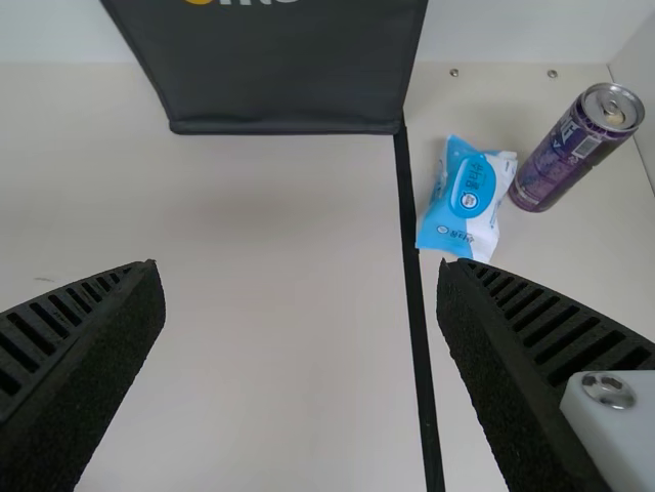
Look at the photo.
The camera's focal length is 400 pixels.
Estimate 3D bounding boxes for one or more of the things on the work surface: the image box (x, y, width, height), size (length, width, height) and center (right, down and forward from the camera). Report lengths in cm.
1. purple soda can: [509, 83, 136, 129]; [6.1, 5.4, 15.0]; [25.0, -9.1, 42.3] cm
2. blue wet wipes pack: [417, 135, 101, 127]; [13.7, 8.0, 5.9]; [15.8, -5.4, 45.5] cm

